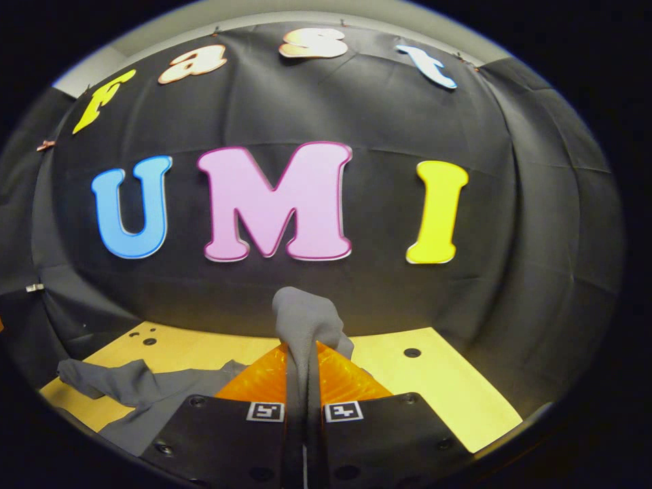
### What's the straight distance from the surface at (x=128, y=145) over to the table seen at (x=445, y=386)?
Measured in 3D, the distance from the surface at (x=128, y=145) to the table seen at (x=445, y=386) is 43.1 inches.

### How much more distant than the surface at (x=255, y=125) is the surface at (x=136, y=318)?
The range offset of the surface at (x=136, y=318) beyond the surface at (x=255, y=125) is 4.8 inches.

### Has the table seen at (x=445, y=386) got more than 10 inches of space between it and the camera?
yes

### distance from the surface at (x=264, y=267) to the surface at (x=208, y=142)?
distance from the surface at (x=264, y=267) to the surface at (x=208, y=142) is roughly 15.4 inches

### Depth of the surface at (x=128, y=145) from the viewer?
The camera sees the surface at (x=128, y=145) at a depth of 13.9 inches.

